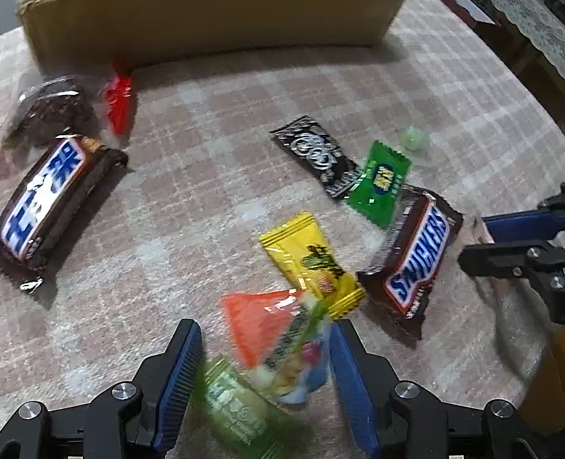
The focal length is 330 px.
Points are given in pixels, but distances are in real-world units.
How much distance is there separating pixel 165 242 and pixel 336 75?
0.520ft

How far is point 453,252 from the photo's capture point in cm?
16.7

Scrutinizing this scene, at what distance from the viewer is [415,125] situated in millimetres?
206

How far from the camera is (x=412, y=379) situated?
0.436ft

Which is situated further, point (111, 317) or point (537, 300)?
point (537, 300)

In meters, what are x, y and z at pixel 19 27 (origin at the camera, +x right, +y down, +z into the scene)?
(-0.210, -0.170, 0.167)

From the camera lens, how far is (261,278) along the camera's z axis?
0.448 ft

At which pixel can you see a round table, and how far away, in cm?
(218, 110), 17.0 cm

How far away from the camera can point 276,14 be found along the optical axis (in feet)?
0.560

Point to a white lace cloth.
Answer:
[535,18]

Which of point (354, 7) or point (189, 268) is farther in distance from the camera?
point (354, 7)

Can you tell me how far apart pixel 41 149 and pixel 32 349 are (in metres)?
0.100

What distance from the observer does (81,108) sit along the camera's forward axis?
13.2 centimetres

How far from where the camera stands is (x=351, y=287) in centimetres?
13.8

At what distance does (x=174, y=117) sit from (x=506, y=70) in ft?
1.301

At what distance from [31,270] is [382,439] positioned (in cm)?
13.3

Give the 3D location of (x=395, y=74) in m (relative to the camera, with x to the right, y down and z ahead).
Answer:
(0.089, -0.121, 0.228)

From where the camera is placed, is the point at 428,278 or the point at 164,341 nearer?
the point at 164,341

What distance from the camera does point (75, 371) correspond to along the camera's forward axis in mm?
101
